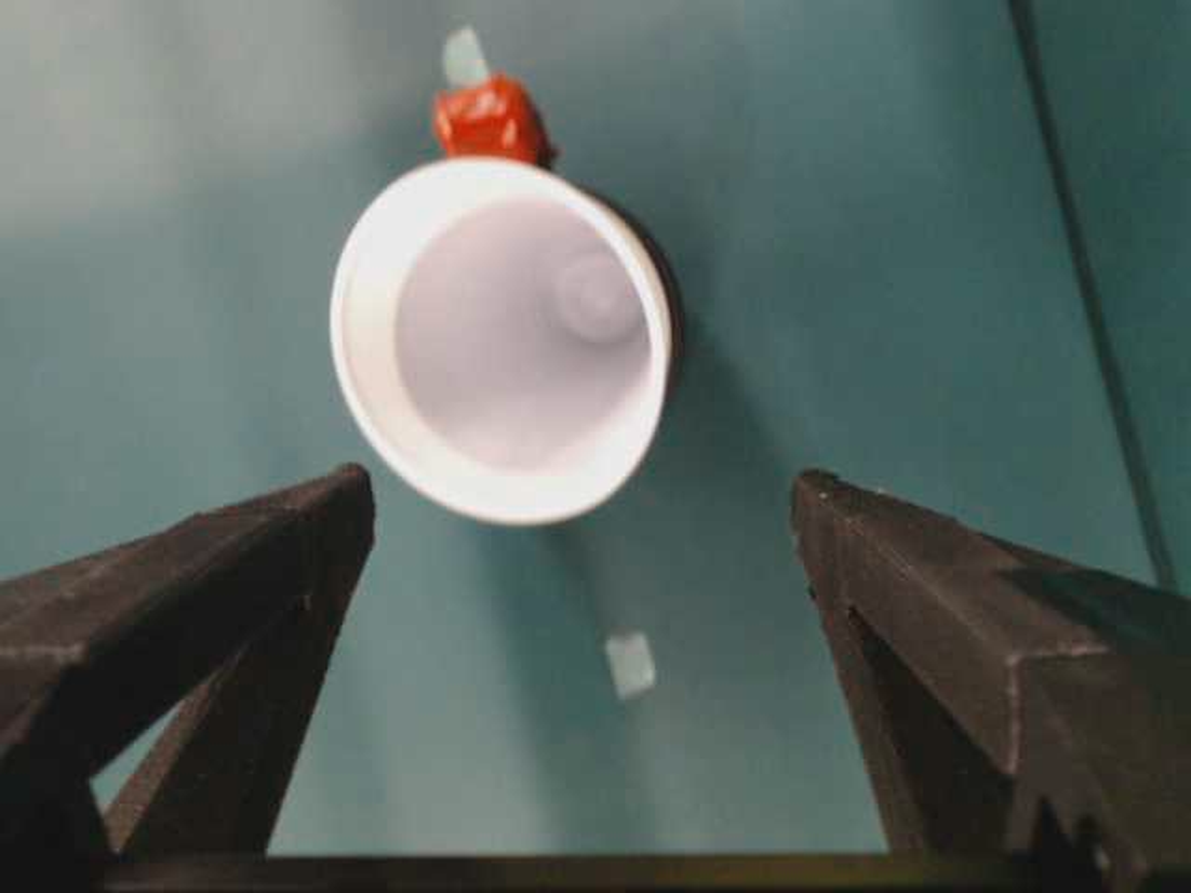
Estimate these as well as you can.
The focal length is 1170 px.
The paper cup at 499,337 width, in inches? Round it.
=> 3 in
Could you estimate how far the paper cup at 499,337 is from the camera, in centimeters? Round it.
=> 30 cm
